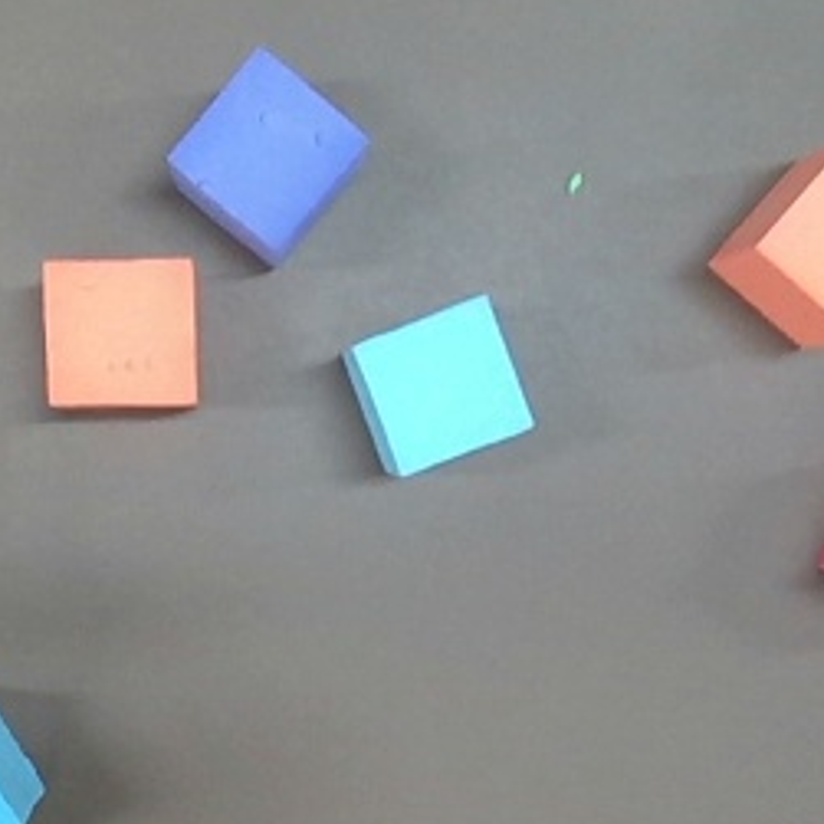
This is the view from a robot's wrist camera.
**Measure how far the blue cube at (270,149) and the light blue block at (438,385) are from each other. (Unit: inches) Number only.**
4.6

**how wide is the blue cube at (270,149), more than 3 in?**
no

**Planning a pinch grasp on the light blue block at (438,385): how wide is it (inches)? Number only.**
2.5

**What's the z-distance of the light blue block at (438,385) from the camera (inches)? Number only.**
20.4

